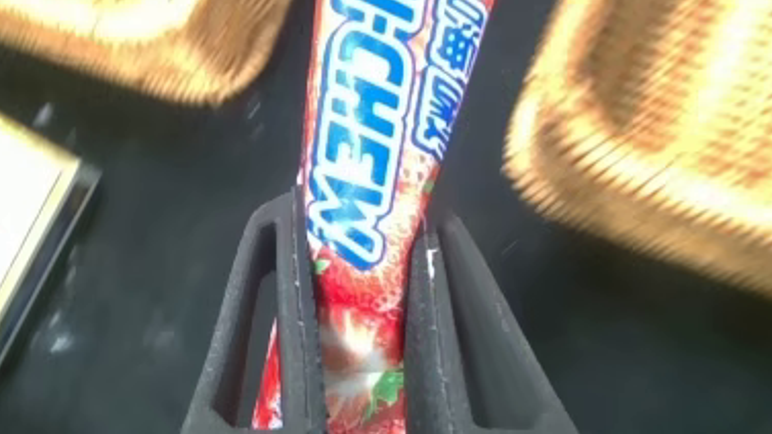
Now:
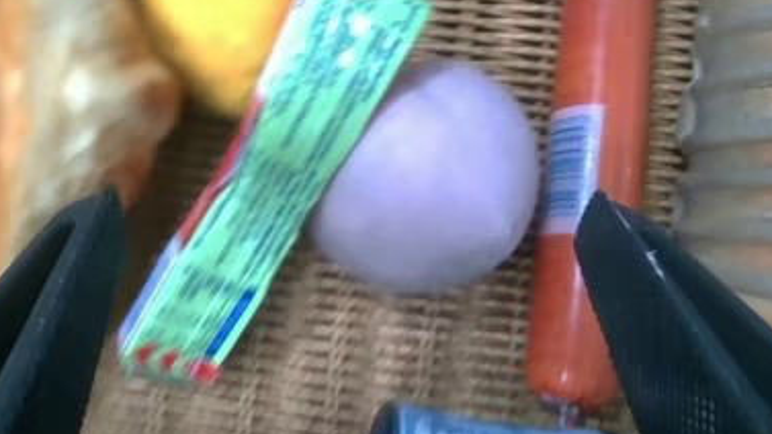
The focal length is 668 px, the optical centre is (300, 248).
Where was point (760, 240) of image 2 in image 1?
out of view
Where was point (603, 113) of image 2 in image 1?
out of view
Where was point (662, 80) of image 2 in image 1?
out of view
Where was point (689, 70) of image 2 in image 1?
out of view
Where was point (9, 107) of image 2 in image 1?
out of view
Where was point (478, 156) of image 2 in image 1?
out of view
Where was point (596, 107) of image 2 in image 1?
out of view
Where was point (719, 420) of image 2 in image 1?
on the gripper
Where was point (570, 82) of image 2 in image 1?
out of view
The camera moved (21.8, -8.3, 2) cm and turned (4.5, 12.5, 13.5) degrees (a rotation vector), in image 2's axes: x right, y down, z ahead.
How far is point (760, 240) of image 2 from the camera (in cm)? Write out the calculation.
In image 1: out of view, so can't triangulate
Depth by eye: about 19.1 cm
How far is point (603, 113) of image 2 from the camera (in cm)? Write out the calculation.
In image 1: out of view, so can't triangulate
Depth by eye: about 20.3 cm
